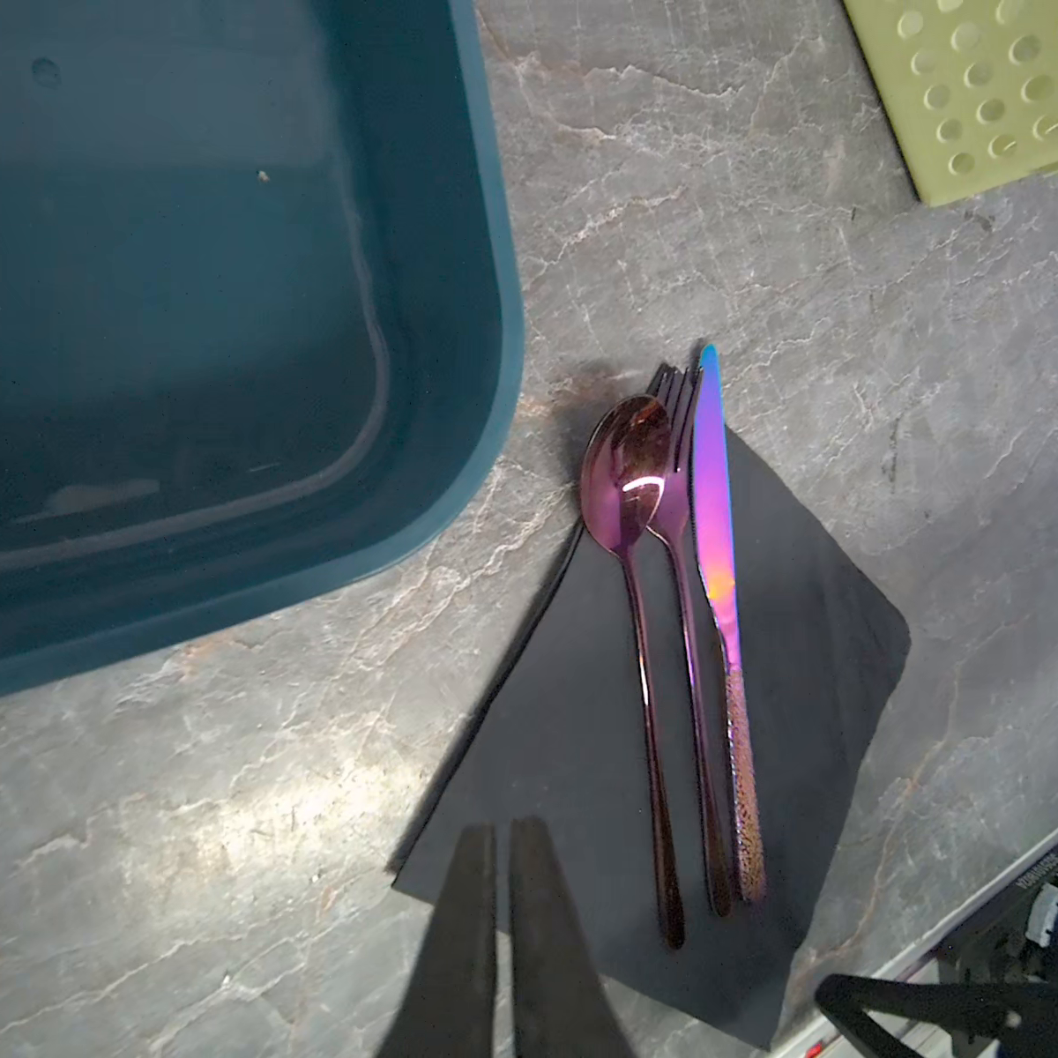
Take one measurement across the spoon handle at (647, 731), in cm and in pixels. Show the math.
Physical size: about 15.7 cm
Edges: (625, 549), (675, 948)
Apparent size = sqrt((675 - 625)^2 + (948 - 549)^2) = 402 px
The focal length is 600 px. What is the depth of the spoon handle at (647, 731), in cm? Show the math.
Depth = focal length * physical size / apparent size = 600 * 15.7 / 402 = 23.4 cm
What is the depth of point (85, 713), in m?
0.16
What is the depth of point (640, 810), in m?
0.23
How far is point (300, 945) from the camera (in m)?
0.18
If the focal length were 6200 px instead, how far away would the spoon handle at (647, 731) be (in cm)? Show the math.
Depth = focal length * physical size / apparent size = 6200 * 15.7 / 402 = 242.1 cm
